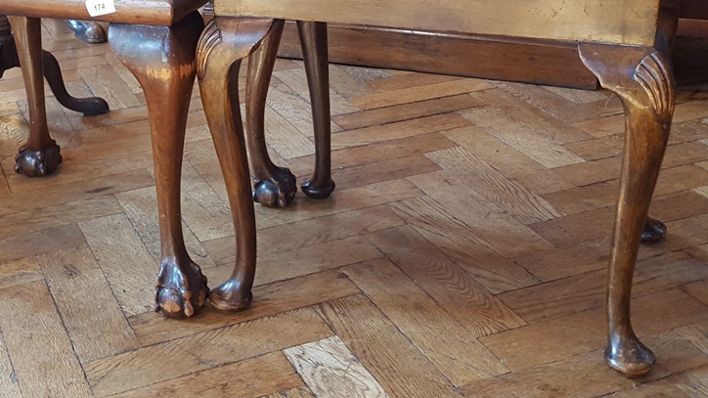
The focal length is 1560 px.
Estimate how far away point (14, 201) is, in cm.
211.5
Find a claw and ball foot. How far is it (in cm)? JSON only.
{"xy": [180, 288], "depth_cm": 175.7}
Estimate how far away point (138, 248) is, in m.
1.961
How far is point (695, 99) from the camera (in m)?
2.445
